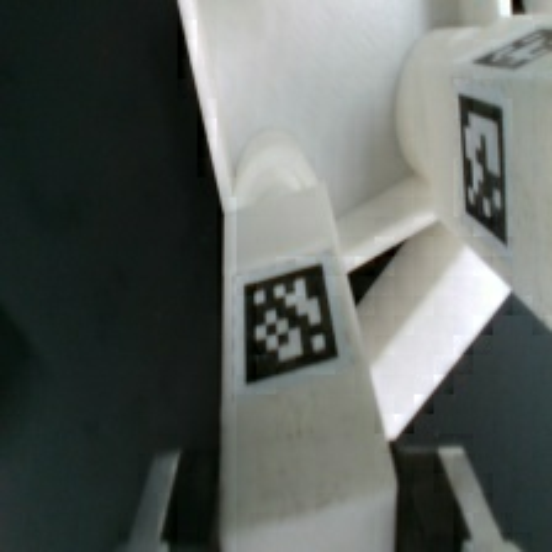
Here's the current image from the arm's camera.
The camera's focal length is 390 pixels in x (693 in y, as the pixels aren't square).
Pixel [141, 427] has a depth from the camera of 173 millimetres.
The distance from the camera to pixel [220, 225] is 160 millimetres.
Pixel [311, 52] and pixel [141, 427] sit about 116 millimetres from each other.
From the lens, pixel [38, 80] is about 144 millimetres away.
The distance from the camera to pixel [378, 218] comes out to 152 millimetres.
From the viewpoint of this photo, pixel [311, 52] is 152 millimetres away.
